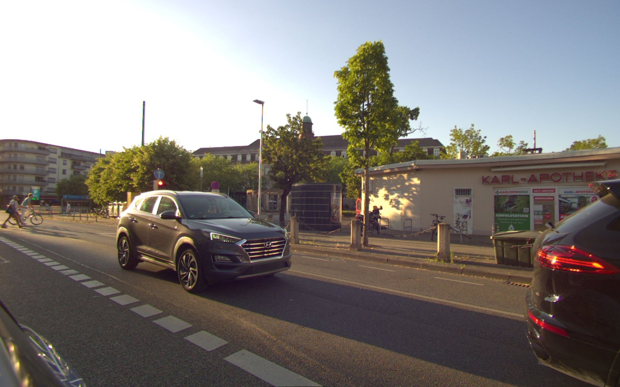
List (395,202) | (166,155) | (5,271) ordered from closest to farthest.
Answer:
(5,271), (395,202), (166,155)

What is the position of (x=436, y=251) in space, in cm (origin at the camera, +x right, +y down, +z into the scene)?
(433, 189, 1067)

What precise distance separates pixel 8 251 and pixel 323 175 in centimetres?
1766

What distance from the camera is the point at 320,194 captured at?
1800cm

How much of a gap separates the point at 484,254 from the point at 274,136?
15739mm

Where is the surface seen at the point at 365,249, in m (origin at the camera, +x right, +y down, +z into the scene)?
(2.06, 1.90, 11.10)

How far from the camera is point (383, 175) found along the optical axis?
2103cm

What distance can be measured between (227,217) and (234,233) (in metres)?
0.90

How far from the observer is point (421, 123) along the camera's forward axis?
25.6 m

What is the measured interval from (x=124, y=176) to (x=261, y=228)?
31.2 metres

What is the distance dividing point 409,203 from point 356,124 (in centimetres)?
940

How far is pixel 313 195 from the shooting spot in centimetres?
1813

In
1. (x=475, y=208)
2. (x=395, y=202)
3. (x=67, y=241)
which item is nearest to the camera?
(x=67, y=241)

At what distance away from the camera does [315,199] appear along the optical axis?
18.1m

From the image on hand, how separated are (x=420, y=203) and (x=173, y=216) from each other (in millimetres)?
15429

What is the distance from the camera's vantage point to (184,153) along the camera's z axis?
30165 millimetres

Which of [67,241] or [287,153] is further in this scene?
[287,153]

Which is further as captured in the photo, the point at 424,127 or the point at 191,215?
the point at 424,127

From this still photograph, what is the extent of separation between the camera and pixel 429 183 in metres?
18.2

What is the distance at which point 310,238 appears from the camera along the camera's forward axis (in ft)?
47.4

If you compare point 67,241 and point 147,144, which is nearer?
point 67,241

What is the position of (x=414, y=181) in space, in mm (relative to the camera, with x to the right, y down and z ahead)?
(6365, -625, 18823)

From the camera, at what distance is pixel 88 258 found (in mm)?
8224
